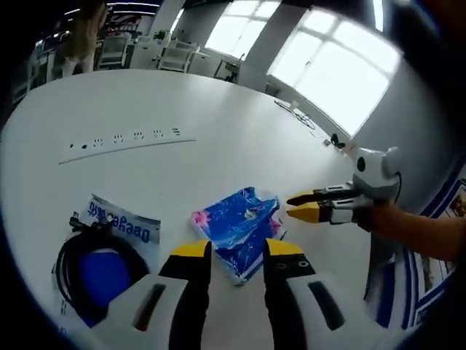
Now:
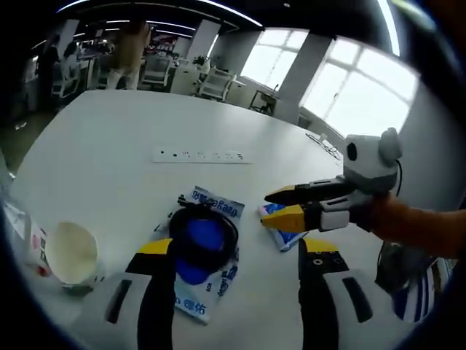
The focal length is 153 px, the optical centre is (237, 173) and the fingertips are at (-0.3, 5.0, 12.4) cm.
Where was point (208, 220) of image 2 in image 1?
[110, 251]
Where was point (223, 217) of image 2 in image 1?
[127, 245]
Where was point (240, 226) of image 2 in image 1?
[158, 253]
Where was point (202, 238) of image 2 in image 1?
[100, 283]
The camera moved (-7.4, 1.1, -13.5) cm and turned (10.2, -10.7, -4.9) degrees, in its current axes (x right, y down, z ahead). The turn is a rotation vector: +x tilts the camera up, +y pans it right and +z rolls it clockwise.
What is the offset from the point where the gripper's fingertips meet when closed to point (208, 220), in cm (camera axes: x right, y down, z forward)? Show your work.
In image 1: (110, 251)
Lens distortion: too large to triangulate
Estimated depth ≈ 24.3 cm
Right of the camera ≈ -4.7 cm
Down from the camera ≈ 7.8 cm
Offset = (right, down, depth) - fingertips = (-4.7, 7.8, 24.3) - (-0.3, 5.0, 12.4) = (-4.4, 2.8, 11.9) cm
Is that point where the fingertips would close? no
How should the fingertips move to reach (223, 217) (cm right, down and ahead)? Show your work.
In image 1: (127, 245)
Lens distortion: too large to triangulate
Estimated depth ≈ 25.5 cm
Right of the camera ≈ -2.3 cm
Down from the camera ≈ 7.6 cm
Offset = (right, down, depth) - fingertips = (-2.3, 7.6, 25.5) - (-0.3, 5.0, 12.4) = (-2.0, 2.6, 13.1) cm
Is that point where the fingertips would close? no
